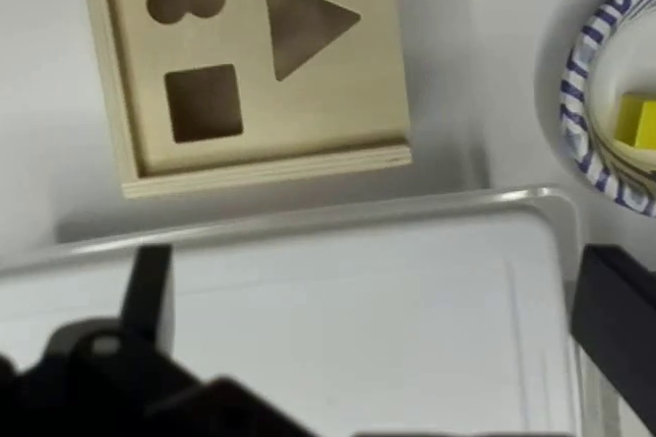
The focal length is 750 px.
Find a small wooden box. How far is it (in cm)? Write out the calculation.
Position in the image: (249, 45)
Opposite edges: (97, 53), (396, 6)
Apparent size = sqrt((396 - 97)^2 + (53 - 6)^2) = 303 px
Real size: about 14.1 cm
Distance from the camera = focal length * real size / apparent size = 750 * 14.1 / 303 = 34.9 cm
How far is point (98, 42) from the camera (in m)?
0.353
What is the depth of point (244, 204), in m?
0.498
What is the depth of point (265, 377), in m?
0.391
